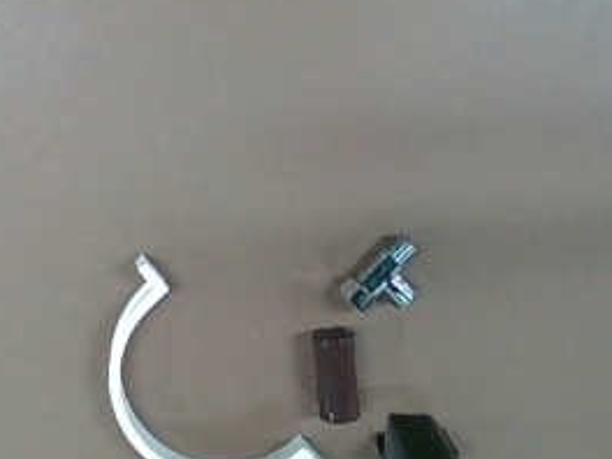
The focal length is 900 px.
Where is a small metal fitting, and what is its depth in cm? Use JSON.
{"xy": [381, 279], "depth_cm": 62.3}
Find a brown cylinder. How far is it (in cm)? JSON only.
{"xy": [339, 406], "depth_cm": 62.6}
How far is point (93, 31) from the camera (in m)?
0.62
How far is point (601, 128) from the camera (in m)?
0.64
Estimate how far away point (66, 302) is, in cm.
63.7
